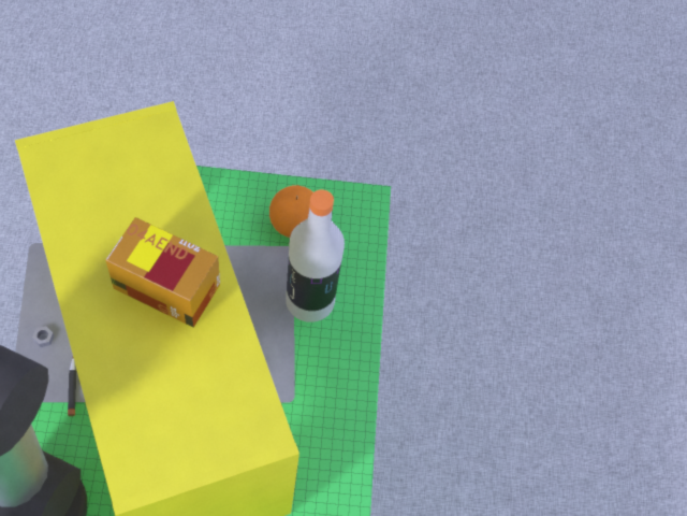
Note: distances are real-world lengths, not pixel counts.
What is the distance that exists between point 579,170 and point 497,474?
913 millimetres

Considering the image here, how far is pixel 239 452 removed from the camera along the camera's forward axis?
1.16 m

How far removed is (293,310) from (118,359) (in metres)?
0.39

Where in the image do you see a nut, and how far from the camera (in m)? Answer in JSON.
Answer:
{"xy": [39, 333], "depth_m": 1.506}

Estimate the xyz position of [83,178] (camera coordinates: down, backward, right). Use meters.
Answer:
(-0.102, -1.313, -0.336)

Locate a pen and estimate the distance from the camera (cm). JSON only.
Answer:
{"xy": [72, 389], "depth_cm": 146.7}

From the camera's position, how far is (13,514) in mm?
1247

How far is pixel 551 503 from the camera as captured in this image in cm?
238.6

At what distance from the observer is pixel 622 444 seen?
246.8 centimetres

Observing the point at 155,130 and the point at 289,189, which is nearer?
the point at 155,130

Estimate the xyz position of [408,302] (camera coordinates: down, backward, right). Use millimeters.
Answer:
(114, -2599, 166)

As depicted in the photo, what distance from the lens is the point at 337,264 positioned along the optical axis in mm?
1421

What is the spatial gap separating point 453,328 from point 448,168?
48.0 centimetres

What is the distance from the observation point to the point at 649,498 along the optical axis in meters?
2.41

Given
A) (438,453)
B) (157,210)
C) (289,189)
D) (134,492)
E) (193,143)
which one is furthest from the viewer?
(193,143)

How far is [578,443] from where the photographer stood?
2460 millimetres

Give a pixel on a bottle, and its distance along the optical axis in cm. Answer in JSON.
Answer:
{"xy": [315, 261], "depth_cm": 138.7}

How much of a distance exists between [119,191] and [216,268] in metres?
0.20

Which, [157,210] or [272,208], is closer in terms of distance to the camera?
[157,210]

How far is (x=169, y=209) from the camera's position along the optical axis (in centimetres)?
130.2

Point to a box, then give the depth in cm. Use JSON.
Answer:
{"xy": [163, 271], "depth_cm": 117.5}
